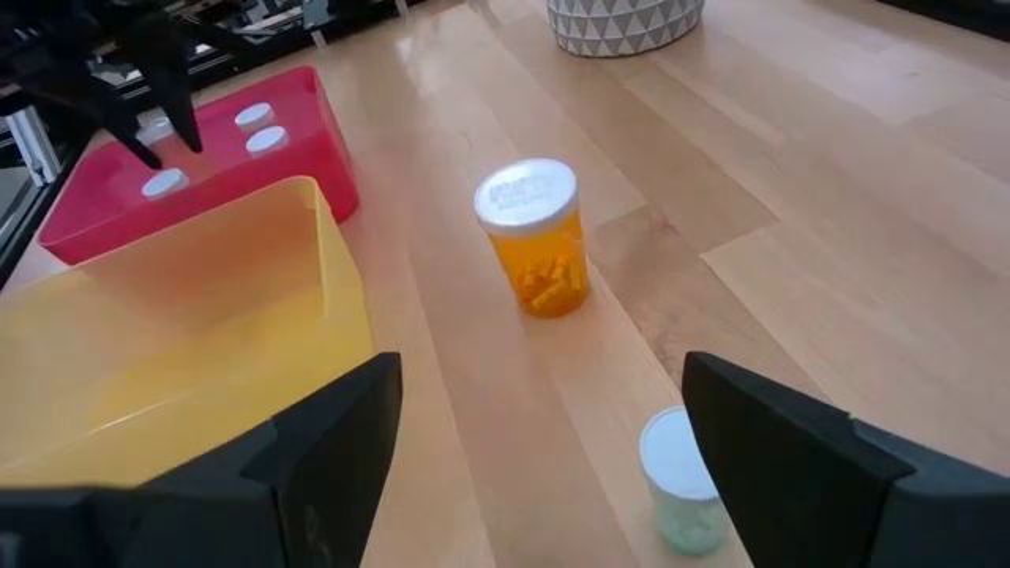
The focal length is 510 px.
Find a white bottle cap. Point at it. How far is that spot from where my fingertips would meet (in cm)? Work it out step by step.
Where the fingertips would meet: at (551, 368), depth: about 10.9 cm
White bottle cap: at (269, 141), depth: about 32.3 cm
Ahead = object depth - fingertip depth = 32.3 - 10.9 = 21.4 cm
Right of the fingertips: about -15.9 cm
Down from the fingertips: about -10.8 cm
Total distance = sqrt(ahead^2 + right^2 + down^2) = sqrt(21.4^2 + (-15.9)^2 + (-10.8)^2) = 28.8 cm
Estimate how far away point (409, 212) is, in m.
0.343
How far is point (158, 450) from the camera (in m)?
0.195
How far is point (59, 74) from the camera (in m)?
0.308
